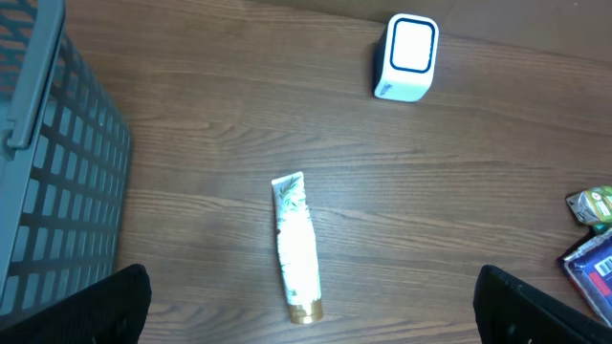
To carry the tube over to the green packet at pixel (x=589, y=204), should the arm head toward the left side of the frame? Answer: no
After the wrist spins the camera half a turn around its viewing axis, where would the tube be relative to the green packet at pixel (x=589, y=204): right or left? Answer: right
